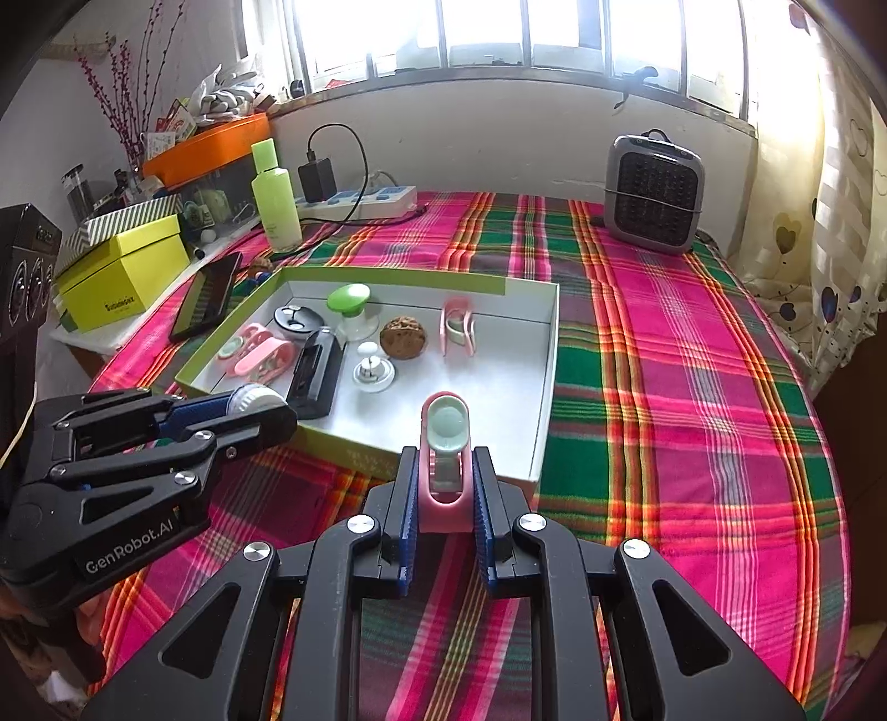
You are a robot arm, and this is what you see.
Prompt: If a laser pointer's dot moved from the grey heater to the green bottle at (272, 186) on a screen displaying this picture, would it travel left or right?
A. right
B. left
Response: B

Prompt: Looking through the camera, which side of the pink clip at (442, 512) does the green bottle at (272, 186) sit on, left or right?
A. left
B. right
Response: A

Prompt: Could a hand that only just wraps around the pink clip manage to wrap around the grey heater?
A. yes
B. no
Response: B

Prompt: Would someone be mistaken to describe the pink clip as smaller than the green bottle at (272, 186)?
A. no
B. yes
Response: A

Prompt: When rendering a z-buffer whose values increase with distance from the camera, which has the smaller value, the pink clip or the green bottle at (272, 186)?
A. the green bottle
B. the pink clip
Response: B

Prompt: Reading the scene left to right like a line of text, which comes first, the pink clip or the grey heater?
A. the grey heater
B. the pink clip
Response: B

